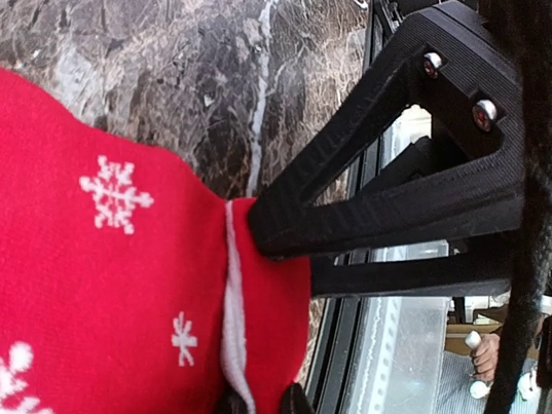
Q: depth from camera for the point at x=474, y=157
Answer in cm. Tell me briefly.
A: About 8.5 centimetres.
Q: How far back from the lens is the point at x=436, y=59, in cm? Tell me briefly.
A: Somewhere near 8.1 centimetres.
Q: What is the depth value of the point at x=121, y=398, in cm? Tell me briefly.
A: 5.8 centimetres, roughly.
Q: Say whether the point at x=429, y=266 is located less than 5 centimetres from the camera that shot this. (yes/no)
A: No
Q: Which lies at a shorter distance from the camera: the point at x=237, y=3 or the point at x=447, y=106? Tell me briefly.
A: The point at x=447, y=106, by the look of it.
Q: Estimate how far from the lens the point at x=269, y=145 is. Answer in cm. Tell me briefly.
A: About 12.7 centimetres from the camera.
